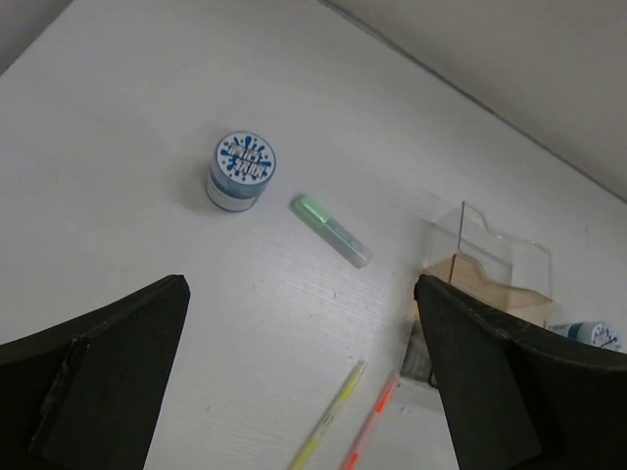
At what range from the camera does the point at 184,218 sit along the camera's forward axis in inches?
16.38

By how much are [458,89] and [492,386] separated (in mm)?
700

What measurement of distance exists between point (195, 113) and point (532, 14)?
1.595 feet

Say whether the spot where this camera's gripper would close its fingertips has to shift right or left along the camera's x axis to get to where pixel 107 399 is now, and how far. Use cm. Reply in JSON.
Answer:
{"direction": "left", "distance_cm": 4.5}

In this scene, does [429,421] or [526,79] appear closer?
[429,421]

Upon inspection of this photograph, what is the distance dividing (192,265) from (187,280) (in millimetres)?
16

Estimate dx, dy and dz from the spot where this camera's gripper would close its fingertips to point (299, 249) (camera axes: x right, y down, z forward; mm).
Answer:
(-14, -6, 306)

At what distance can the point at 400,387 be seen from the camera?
0.45 metres

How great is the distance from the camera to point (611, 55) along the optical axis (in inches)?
21.55

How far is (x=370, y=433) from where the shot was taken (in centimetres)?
42.4

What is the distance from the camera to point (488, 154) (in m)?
0.63

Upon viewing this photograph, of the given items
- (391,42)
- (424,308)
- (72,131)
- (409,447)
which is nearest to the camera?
(424,308)

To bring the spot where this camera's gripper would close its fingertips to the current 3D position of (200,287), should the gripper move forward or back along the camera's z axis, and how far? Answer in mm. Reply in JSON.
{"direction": "forward", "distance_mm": 252}

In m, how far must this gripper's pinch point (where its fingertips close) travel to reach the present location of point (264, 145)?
0.28

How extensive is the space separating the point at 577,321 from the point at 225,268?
1.803ft

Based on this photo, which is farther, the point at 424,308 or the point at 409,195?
the point at 409,195

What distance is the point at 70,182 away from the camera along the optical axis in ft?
1.26

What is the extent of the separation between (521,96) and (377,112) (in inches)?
11.03

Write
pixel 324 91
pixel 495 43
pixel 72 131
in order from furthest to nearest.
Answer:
1. pixel 495 43
2. pixel 324 91
3. pixel 72 131

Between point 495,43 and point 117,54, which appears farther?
point 495,43

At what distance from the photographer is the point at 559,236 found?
0.64 m

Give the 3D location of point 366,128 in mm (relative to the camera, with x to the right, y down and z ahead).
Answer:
(73, -160, 549)

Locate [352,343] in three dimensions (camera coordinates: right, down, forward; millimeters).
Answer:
(42, 120, 446)

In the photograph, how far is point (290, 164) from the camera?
1.591 feet

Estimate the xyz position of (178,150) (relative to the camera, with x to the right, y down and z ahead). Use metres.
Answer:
(-0.157, -0.103, 0.436)

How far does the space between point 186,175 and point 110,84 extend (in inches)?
5.28

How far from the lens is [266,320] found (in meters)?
0.42
